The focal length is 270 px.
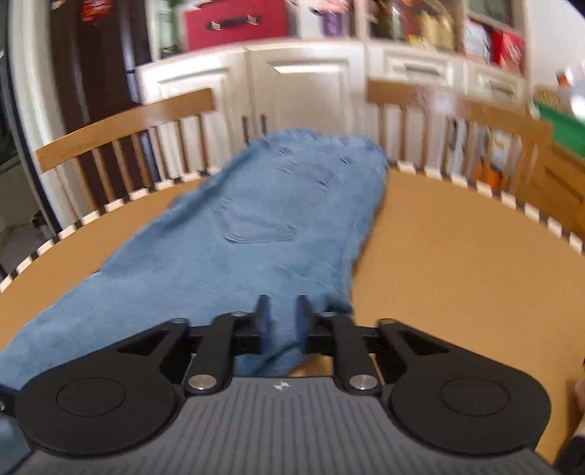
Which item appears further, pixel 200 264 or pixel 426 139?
pixel 426 139

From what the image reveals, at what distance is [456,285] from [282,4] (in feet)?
3.278

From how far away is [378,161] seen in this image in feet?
1.204

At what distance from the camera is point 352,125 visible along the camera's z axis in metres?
0.945

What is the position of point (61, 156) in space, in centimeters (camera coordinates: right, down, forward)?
(-50.5, -18.6, 44.4)

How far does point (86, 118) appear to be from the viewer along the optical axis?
1331mm

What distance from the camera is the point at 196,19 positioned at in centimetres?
71.7

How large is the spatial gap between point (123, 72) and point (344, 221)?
1.673 meters

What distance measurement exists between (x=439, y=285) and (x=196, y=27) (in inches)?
42.23

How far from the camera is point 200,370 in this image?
2.44 inches

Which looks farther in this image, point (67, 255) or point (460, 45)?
point (460, 45)

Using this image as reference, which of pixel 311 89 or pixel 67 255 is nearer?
pixel 67 255

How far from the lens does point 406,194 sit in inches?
14.05

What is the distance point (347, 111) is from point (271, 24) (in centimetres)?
43.2

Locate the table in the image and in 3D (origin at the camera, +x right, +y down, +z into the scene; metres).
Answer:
[457,263], at (0.183, 0.026, 0.246)

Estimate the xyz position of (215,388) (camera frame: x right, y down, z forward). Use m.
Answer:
(-0.016, 0.035, 0.056)

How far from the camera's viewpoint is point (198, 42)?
779 mm

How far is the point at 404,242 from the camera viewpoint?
279 millimetres
